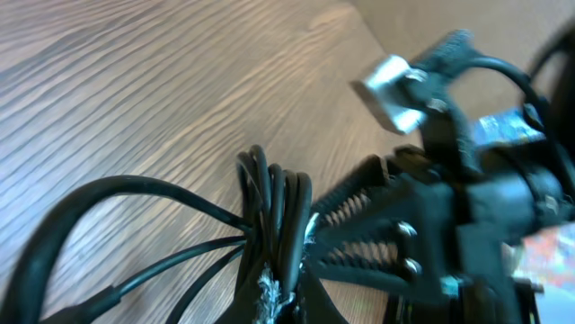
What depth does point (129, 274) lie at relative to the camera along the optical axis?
224mm

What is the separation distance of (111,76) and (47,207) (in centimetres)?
12.5

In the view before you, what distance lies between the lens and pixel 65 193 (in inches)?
8.36

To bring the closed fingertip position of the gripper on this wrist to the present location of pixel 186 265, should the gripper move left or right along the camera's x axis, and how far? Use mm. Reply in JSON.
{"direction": "left", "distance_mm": 88}

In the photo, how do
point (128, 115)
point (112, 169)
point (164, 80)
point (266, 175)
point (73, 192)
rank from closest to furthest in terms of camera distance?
point (266, 175) → point (73, 192) → point (112, 169) → point (128, 115) → point (164, 80)

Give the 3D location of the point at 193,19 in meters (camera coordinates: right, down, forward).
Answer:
(-0.114, -0.172, 0.349)

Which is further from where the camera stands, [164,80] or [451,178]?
[164,80]

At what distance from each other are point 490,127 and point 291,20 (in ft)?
2.006

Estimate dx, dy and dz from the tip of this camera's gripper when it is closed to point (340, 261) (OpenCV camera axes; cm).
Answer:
(3.1, 2.2, 6.9)

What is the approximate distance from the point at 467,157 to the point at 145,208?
9.35 inches

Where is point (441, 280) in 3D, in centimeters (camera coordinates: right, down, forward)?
(7.7, 5.9, 14.6)

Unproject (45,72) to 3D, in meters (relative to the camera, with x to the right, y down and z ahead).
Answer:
(-0.192, -0.071, 0.228)

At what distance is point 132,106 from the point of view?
26.6 centimetres

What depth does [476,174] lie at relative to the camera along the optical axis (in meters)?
0.145

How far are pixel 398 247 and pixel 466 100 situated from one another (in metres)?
0.739

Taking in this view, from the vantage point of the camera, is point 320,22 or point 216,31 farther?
point 320,22

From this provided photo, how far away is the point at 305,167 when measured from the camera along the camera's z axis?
396 mm

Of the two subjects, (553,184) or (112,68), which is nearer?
(553,184)

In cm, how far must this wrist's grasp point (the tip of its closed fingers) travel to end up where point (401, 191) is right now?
7.9

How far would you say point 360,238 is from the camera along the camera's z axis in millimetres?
156

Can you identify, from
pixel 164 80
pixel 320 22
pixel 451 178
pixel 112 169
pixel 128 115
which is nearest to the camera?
pixel 451 178

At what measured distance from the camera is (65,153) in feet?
0.721

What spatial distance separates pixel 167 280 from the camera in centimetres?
24.0

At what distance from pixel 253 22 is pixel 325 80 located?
153 millimetres

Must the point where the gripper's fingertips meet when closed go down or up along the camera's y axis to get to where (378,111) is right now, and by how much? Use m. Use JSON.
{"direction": "up", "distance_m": 0.062}

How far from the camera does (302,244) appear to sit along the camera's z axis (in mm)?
95

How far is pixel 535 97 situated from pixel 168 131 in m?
0.282
